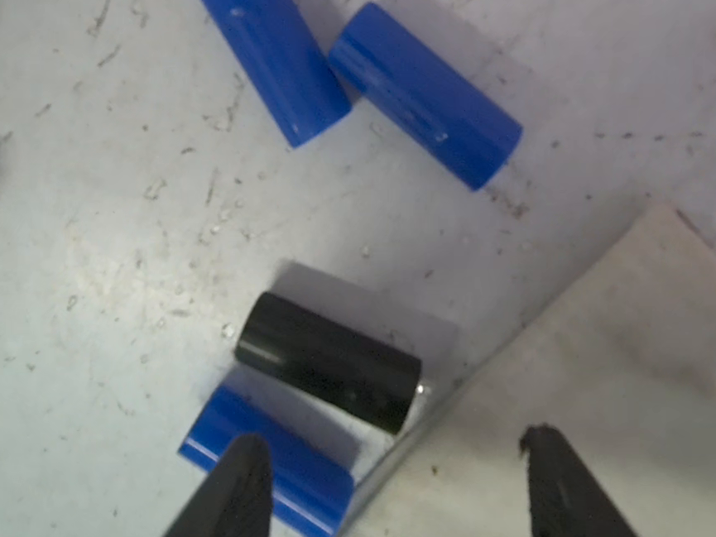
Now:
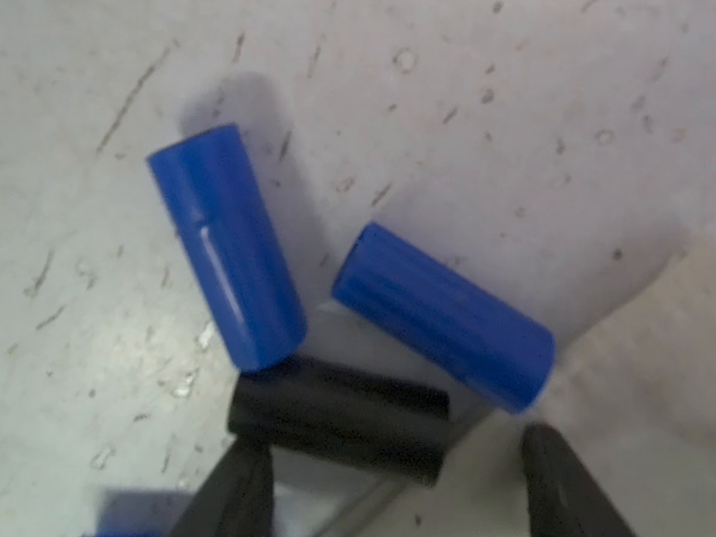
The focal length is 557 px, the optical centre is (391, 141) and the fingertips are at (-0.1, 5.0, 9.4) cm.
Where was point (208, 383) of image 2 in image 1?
[246, 117]
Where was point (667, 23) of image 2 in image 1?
out of view
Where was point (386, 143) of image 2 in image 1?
out of view
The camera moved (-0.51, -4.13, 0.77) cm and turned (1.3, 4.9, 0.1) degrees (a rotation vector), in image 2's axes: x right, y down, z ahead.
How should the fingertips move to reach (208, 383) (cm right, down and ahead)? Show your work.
In image 1: (246, 117)
Lens distortion: small
Corrected for the turn = (246, 117) rotated by (-1.3, -4.9, -0.1) degrees = (194, 129)
Shift in y = 129 - 383 = -254 px
Pixels from centre = 129 - 141 = -12 px
Depth = (focal length × move down - pixels from centre × move ahead) / shift = (557 × (-4.13) - (-12) × 0.77) / (-254) = (-2300.41 - (-9.24)) / (-254) = -2291.17 / (-254) = 9.0 cm
Right of the camera ≈ -3.0 cm
Down from the camera ≈ 3.7 cm
Offset = (right, down, depth) - fingertips = (-3.0, 3.7, 9.0) - (-0.1, 5.0, 9.4) = (-2.9, -1.3, -0.4) cm
Would the fingertips close on that exact spot? maybe
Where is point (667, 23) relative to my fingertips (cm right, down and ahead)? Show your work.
In image 1: out of view, so can't triangulate
Estimated depth ≈ 8.8 cm
Right of the camera ≈ 4.4 cm
Down from the camera ≈ -1.7 cm
Offset = (right, down, depth) - fingertips = (4.4, -1.7, 8.8) - (-0.1, 5.0, 9.4) = (4.5, -6.7, -0.6) cm
Would the fingertips close on that exact spot? no
